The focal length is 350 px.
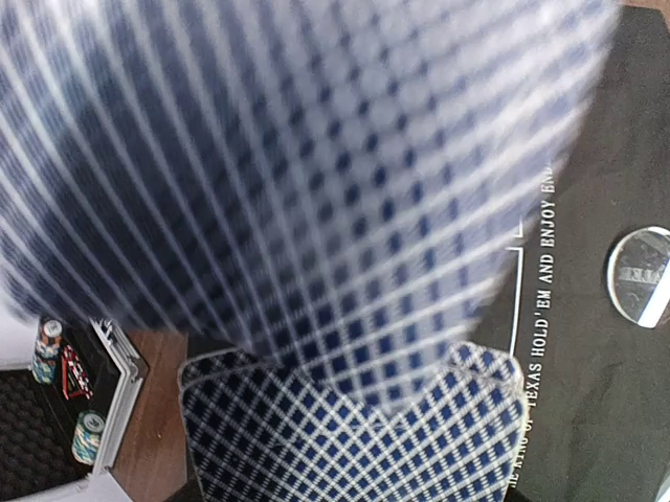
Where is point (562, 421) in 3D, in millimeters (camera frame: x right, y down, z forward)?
(136, 100, 175)

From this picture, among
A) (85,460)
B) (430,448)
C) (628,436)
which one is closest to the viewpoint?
(430,448)

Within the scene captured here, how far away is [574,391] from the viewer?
17.5 centimetres

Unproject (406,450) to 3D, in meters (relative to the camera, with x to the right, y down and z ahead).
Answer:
(0.011, 0.033, 0.054)

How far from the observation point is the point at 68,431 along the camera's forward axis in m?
0.323

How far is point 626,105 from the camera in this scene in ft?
0.543

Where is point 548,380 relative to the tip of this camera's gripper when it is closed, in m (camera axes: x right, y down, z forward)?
(0.123, 0.021, 0.089)

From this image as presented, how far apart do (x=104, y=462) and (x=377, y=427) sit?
44.7cm

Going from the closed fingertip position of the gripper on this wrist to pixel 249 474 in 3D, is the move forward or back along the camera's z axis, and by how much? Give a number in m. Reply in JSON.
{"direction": "back", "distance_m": 0.036}

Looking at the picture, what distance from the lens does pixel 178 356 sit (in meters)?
0.289

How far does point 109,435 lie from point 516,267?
16.65 inches

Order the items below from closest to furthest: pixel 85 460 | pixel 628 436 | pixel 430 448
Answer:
pixel 430 448
pixel 628 436
pixel 85 460

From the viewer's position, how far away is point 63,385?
35.3 centimetres

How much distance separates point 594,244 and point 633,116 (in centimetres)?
9.4

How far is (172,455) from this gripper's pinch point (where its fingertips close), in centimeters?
30.2

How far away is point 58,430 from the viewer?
322mm

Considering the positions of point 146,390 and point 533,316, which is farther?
point 146,390

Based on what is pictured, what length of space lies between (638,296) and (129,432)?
484mm

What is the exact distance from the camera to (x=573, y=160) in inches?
7.18

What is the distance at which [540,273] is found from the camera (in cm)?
19.0

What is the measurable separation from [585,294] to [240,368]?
204 mm

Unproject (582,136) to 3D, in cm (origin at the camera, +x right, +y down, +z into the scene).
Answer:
(15.1, -7.9, 17.9)

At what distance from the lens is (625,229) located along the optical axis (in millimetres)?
169

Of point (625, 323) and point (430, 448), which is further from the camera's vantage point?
point (625, 323)

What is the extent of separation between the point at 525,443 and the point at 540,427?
15 millimetres

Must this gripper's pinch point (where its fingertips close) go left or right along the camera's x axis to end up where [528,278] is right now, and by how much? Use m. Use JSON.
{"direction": "right", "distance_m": 0.109}

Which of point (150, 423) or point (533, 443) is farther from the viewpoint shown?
point (150, 423)
